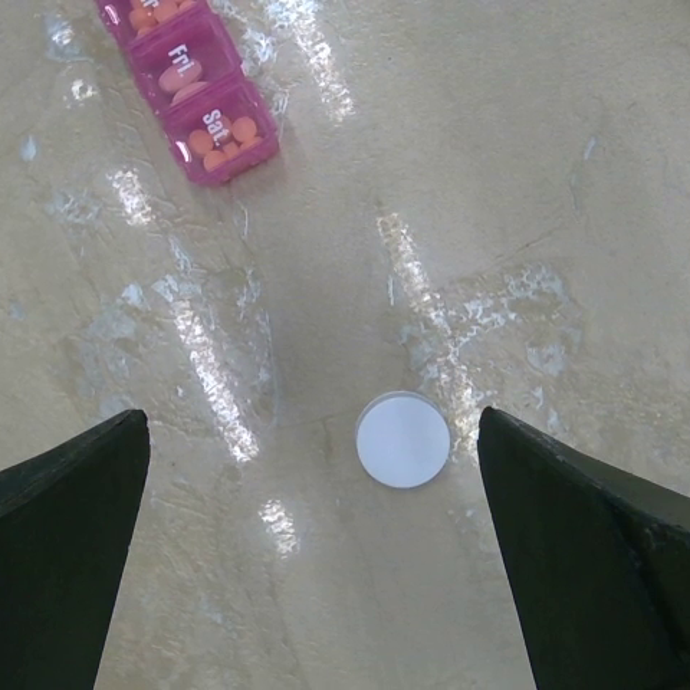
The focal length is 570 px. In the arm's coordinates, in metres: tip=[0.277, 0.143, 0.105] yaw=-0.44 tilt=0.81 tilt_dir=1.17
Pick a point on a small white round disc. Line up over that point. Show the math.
Small white round disc: pixel (403, 431)
Where the gripper would land: (323, 381)
Gap right in the picture: about 0.033 m
Gap up in the picture: about -0.019 m
Picture right, in the arm's axes = (cos(yaw), sin(yaw)) = (cos(-0.44), sin(-0.44)) = (0.905, -0.426)
Picture up, in the arm's axes = (-sin(yaw), cos(yaw)) = (0.426, 0.905)
Move = gap right * picture right + gap up * picture up = 0.033 * (0.905, -0.426) + (-0.019) * (0.426, 0.905) = (0.022, -0.031) m
New position = tip + move = (0.277, 0.143) + (0.022, -0.031) = (0.299, 0.112) m
Distance to move = sqrt(0.022^2 + (-0.031)^2) = 0.038 m
Lined up already (within 0.02 m)? 0.038 >= 0.02, so no
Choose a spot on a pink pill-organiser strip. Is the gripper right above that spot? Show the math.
Pink pill-organiser strip: pixel (186, 63)
Where the gripper would land: (323, 381)
Gap right in the picture: about -0.053 m
Gap up in the picture: about 0.125 m
Picture right, in the arm's axes = (cos(yaw), sin(yaw)) = (cos(-0.44), sin(-0.44)) = (0.905, -0.426)
Picture up, in the arm's axes = (-sin(yaw), cos(yaw)) = (0.426, 0.905)
Move = gap right * picture right + gap up * picture up = -0.053 * (0.905, -0.426) + 0.125 * (0.426, 0.905) = (0.005, 0.136) m
New position = tip + move = (0.277, 0.143) + (0.005, 0.136) = (0.282, 0.279) m
Distance to move = sqrt(0.005^2 + 0.136^2) = 0.136 m
Lined up (within 0.02 m)? 0.136 >= 0.02, so no
